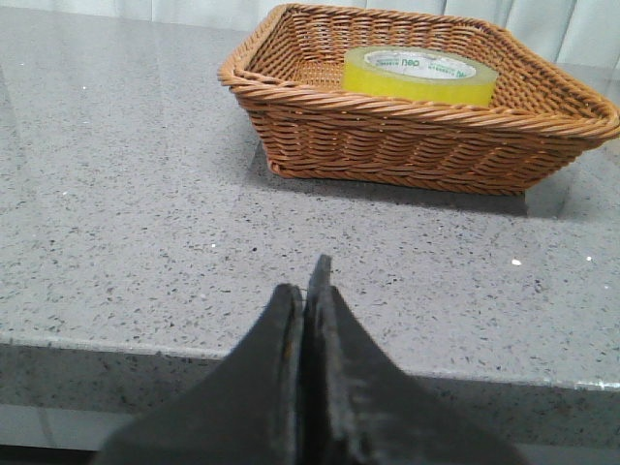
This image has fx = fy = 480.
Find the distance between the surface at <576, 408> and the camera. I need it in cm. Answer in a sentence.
The surface at <576, 408> lies at roughly 19.2 centimetres from the camera.
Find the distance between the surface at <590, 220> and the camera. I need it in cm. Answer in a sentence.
The surface at <590, 220> lies at roughly 30.6 centimetres from the camera.
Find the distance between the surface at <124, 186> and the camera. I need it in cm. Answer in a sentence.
The surface at <124, 186> lies at roughly 29.2 centimetres from the camera.
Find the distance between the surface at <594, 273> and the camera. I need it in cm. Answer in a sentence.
The surface at <594, 273> lies at roughly 25.5 centimetres from the camera.
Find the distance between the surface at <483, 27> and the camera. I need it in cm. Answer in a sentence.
The surface at <483, 27> lies at roughly 52.8 centimetres from the camera.
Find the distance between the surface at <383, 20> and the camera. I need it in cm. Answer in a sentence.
The surface at <383, 20> lies at roughly 54.6 centimetres from the camera.
